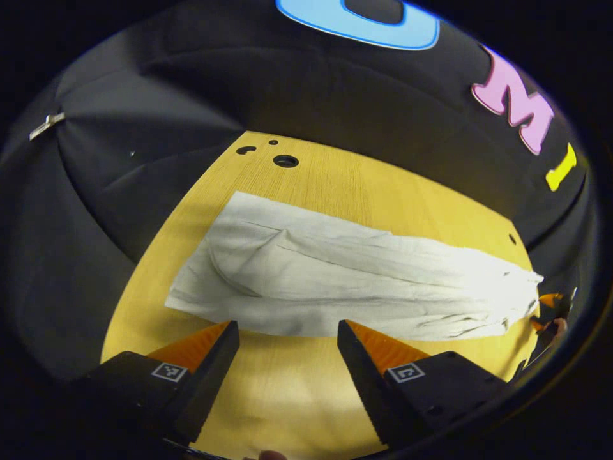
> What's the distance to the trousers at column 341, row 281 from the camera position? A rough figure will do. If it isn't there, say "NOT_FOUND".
237 mm
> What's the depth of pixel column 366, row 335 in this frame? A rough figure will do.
113 mm
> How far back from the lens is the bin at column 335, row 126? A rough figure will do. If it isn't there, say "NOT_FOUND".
NOT_FOUND
